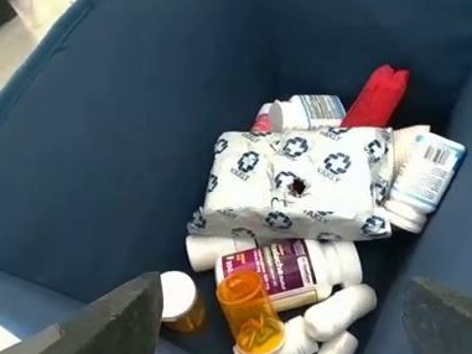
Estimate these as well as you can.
Is the white patterned packet at 297,180 on the left or right of the gripper as seen in the photo? Format: JSON
Answer: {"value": "right"}
What is the depth gap between the gripper fingertips and the white patterned packet at 297,180, along the approach direction only (cm)? Format: JSON
Answer: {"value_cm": 27.0}
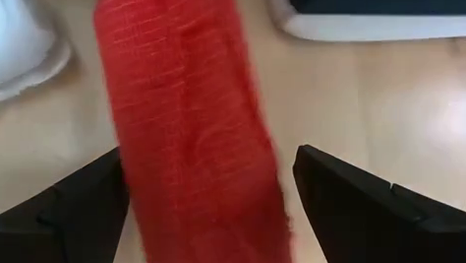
Is the roll at 193,119 on the left or right of the gripper as seen in the photo? Format: JSON
Answer: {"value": "left"}
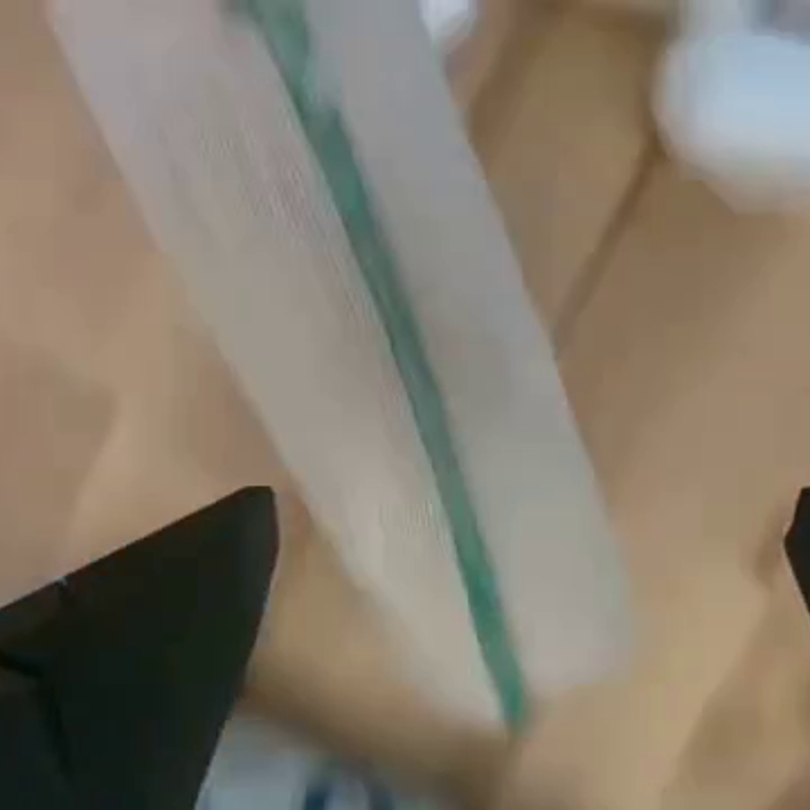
Is the roll at 374,293 on the left or right of the gripper as seen in the photo? Format: JSON
Answer: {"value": "left"}
